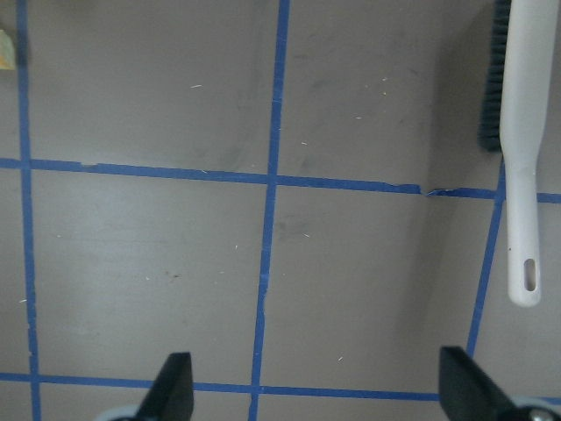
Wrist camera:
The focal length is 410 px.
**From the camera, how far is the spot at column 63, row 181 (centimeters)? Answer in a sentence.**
The spot at column 63, row 181 sits 40.5 centimeters from the camera.

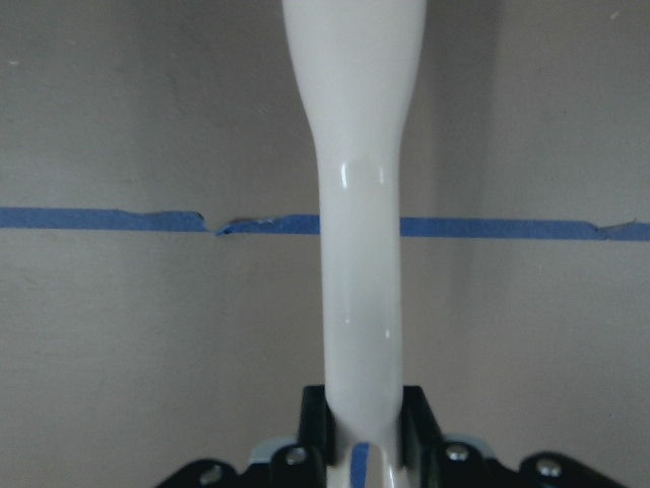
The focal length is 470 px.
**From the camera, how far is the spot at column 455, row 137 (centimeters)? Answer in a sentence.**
The spot at column 455, row 137 sits 21.0 centimeters from the camera.

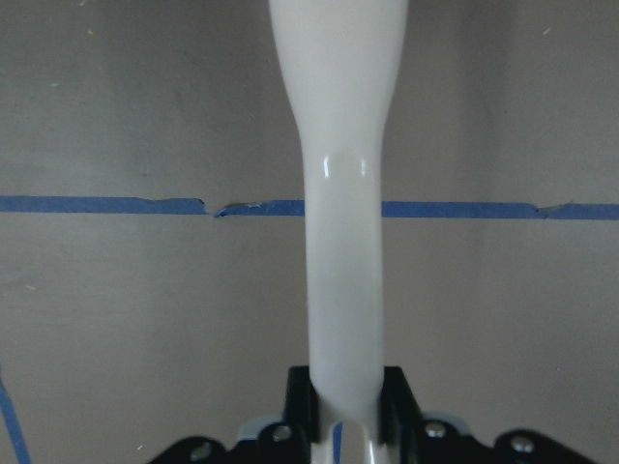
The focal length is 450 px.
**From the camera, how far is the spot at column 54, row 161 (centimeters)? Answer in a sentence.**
The spot at column 54, row 161 sits 24.7 centimeters from the camera.

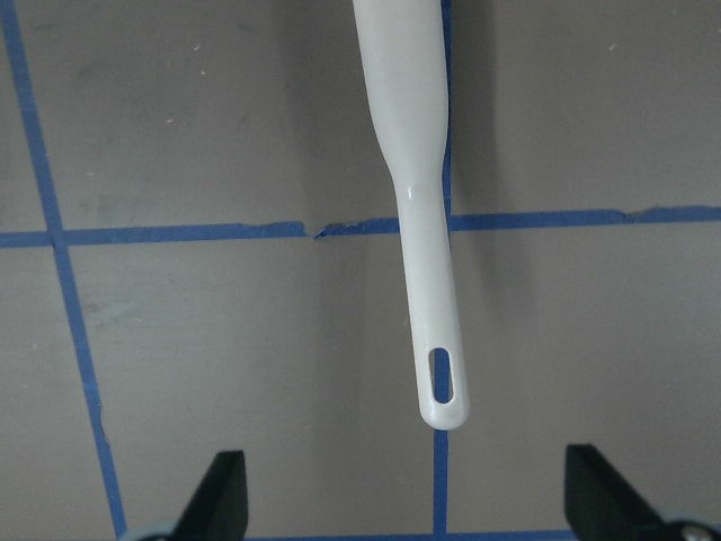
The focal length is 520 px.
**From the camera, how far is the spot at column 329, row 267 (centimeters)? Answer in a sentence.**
The spot at column 329, row 267 sits 32.5 centimeters from the camera.

